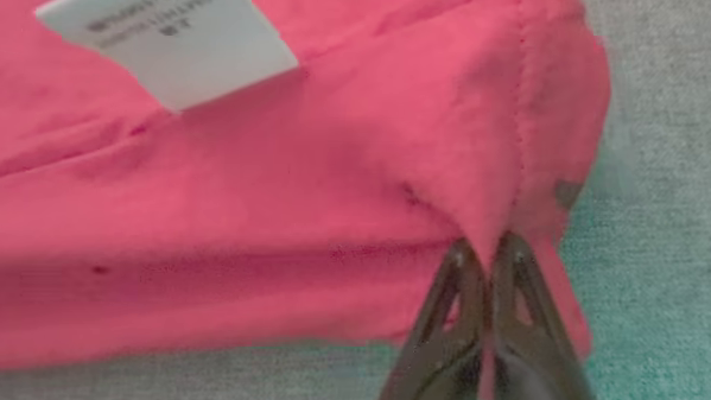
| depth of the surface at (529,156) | 10.7 centimeters |
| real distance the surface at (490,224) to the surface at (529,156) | 1.9 centimeters |
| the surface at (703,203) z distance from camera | 11.6 centimeters |
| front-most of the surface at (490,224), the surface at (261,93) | the surface at (490,224) |
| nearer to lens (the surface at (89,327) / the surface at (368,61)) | the surface at (368,61) |
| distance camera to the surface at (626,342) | 11.3 centimeters |
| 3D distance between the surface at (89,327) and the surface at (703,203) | 14.1 centimeters |
